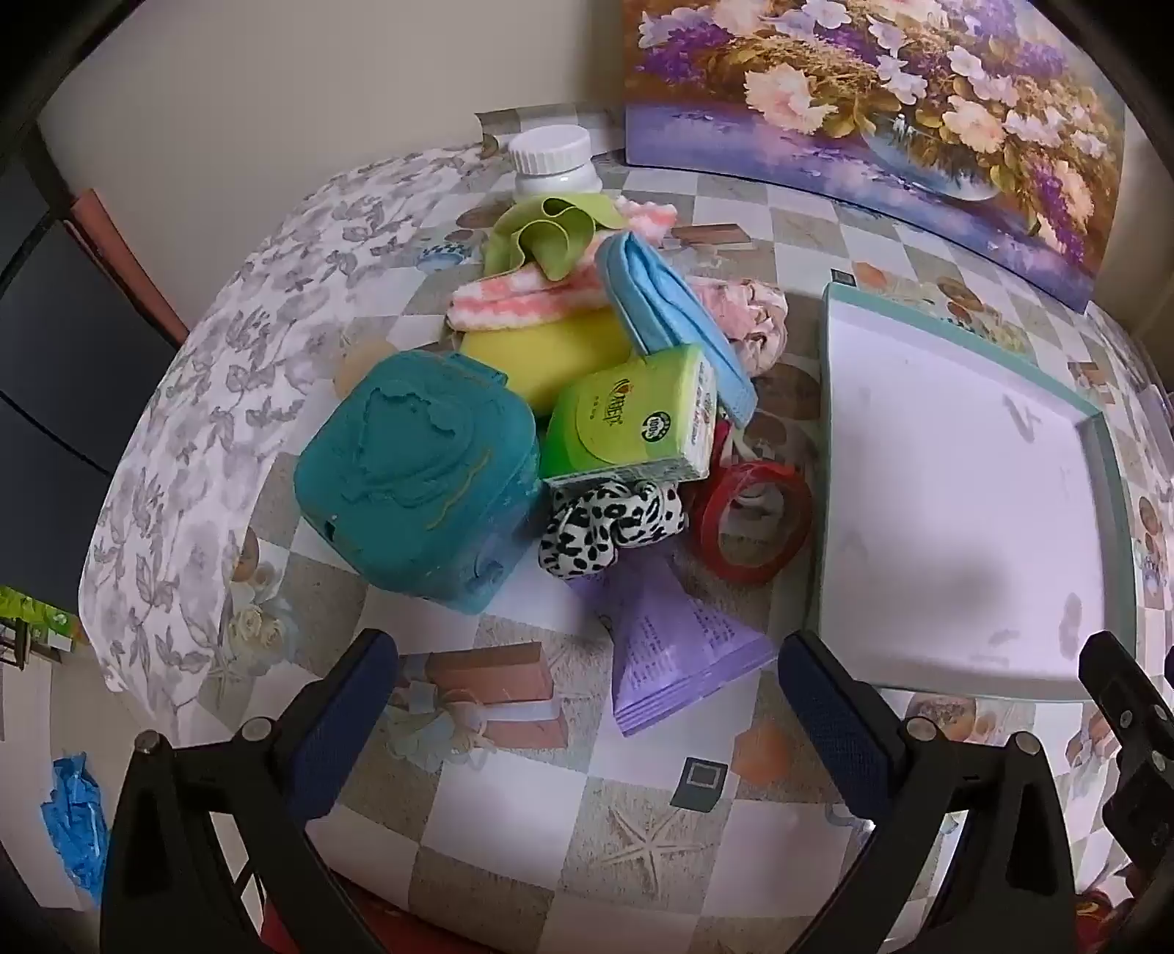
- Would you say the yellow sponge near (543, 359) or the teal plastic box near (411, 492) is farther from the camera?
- The yellow sponge is the more distant one.
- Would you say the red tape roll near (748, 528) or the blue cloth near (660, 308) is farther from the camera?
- The red tape roll is the more distant one.
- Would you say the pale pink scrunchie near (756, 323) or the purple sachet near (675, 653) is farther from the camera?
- The pale pink scrunchie is the more distant one.
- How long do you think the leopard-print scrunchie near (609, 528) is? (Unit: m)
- Maybe 0.053 meters.
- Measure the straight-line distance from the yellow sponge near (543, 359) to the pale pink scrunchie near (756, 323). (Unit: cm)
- It comes to 12.4 centimeters.
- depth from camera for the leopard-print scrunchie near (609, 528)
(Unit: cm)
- It's about 14.1 centimeters away.
